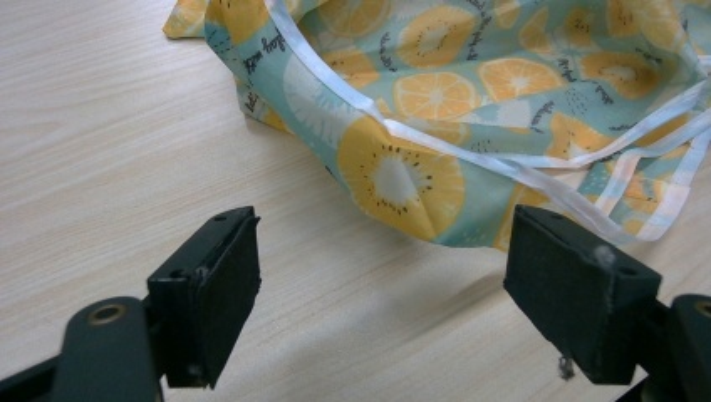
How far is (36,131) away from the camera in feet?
0.656

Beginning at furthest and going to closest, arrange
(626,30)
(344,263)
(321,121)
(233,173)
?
(626,30)
(233,173)
(344,263)
(321,121)

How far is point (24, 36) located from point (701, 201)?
0.420m

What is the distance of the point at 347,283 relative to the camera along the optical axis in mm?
150

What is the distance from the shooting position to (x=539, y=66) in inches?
8.84

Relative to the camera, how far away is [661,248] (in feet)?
0.523

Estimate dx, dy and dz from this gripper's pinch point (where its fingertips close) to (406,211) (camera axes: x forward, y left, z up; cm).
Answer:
(1.1, -0.8, 0.4)

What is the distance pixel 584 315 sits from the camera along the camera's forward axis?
0.071 metres

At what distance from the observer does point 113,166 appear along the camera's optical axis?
0.610ft

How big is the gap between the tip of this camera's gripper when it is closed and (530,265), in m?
0.042

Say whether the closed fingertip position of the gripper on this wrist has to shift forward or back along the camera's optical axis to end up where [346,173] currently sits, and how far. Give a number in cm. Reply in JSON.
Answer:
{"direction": "forward", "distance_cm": 2.1}

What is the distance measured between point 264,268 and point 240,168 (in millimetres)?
58

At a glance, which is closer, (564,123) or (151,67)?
(564,123)

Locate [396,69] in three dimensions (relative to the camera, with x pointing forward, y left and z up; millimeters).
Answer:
(222, -25, 80)

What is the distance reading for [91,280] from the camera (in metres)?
0.151

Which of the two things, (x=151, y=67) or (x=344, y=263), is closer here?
(x=344, y=263)

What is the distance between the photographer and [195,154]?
191 mm

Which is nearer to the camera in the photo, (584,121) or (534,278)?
(534,278)

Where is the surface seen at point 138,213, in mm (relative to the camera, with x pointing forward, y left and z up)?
(170, 102, -6)

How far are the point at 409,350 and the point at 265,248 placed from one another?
73 mm

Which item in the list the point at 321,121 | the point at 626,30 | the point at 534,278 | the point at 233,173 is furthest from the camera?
the point at 626,30

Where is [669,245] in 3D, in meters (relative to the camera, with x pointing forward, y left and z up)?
(0.160, -0.140, -0.020)

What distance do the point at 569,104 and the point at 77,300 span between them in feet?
0.827

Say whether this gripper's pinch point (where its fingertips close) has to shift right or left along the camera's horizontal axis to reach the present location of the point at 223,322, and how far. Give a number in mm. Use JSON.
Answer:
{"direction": "left", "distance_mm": 37}

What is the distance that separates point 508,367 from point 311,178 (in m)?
0.117

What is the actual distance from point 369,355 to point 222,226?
0.265 feet

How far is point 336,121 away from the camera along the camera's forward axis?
0.422ft
